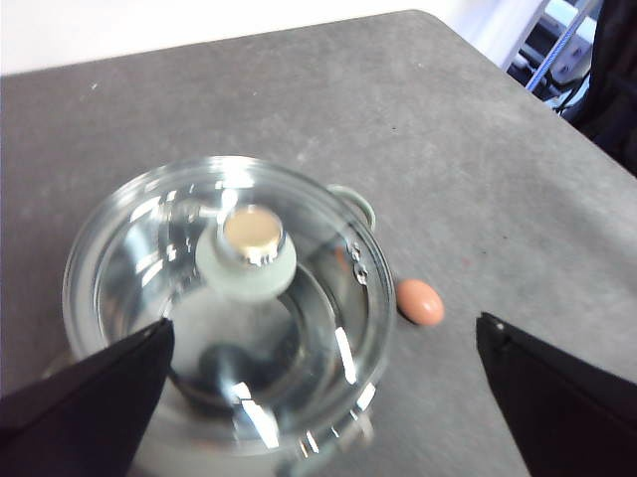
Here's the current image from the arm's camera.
[request] If the brown egg at 419,300's image x-coordinate (increasing rightward) were mistakenly reported using the lid's, would the value be too small or too large?
[reply] Too small.
[request] If a laser pointer's dot moved from the lid to the brown egg at 419,300 on a screen displaying this picture, would it travel left or right?
[reply] Right.
